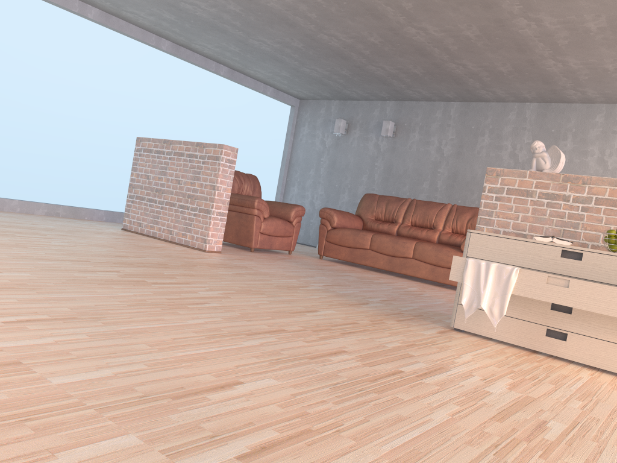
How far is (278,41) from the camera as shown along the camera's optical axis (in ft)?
20.7

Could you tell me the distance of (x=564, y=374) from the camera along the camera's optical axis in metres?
2.54

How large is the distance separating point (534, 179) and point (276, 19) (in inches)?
132

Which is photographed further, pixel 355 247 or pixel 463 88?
pixel 463 88

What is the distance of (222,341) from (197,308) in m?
0.55

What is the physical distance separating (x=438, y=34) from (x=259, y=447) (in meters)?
4.84

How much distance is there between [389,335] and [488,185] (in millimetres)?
1444

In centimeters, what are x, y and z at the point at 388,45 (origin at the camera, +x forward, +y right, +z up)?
(575, 87, 200)

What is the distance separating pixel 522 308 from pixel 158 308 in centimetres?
195

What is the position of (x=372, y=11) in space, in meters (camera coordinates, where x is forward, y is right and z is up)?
(4.91, 0.58, 2.02)

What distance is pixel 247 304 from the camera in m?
2.89

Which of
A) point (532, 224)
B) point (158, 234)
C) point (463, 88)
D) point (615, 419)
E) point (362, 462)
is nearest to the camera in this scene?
point (362, 462)

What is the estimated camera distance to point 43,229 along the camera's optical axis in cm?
470

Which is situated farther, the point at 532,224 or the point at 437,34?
the point at 437,34

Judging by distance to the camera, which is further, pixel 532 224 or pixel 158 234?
pixel 158 234

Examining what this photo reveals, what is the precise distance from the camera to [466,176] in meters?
7.45

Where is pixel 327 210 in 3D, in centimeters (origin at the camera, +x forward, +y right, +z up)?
(669, 24, 27)

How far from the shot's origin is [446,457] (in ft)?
4.38

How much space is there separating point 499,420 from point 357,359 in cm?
62

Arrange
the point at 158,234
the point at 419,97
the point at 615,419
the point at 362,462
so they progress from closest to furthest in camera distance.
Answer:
the point at 362,462
the point at 615,419
the point at 158,234
the point at 419,97

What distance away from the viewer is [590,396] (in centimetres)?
220

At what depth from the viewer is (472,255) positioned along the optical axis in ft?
10.4

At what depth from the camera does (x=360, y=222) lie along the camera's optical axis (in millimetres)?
7086
